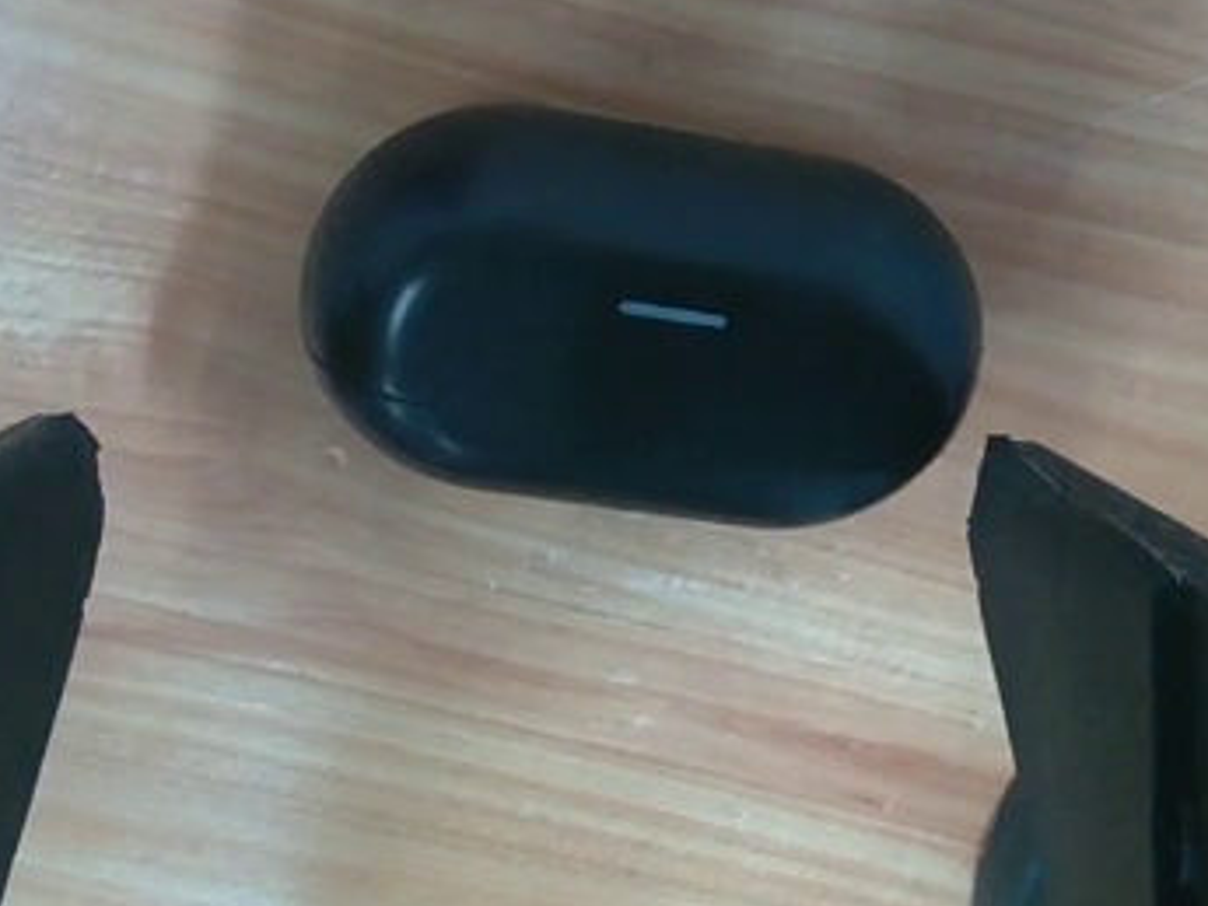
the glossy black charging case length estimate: 0.065 m
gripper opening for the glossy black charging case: 0.037 m
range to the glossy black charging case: 0.140 m
